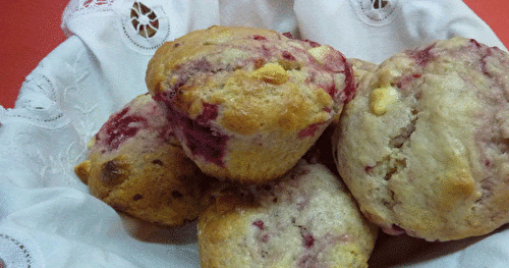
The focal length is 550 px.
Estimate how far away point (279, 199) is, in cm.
21.8
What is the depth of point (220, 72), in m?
0.198
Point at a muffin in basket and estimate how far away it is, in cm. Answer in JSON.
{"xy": [247, 98], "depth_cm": 19.1}
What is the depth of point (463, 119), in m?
0.191
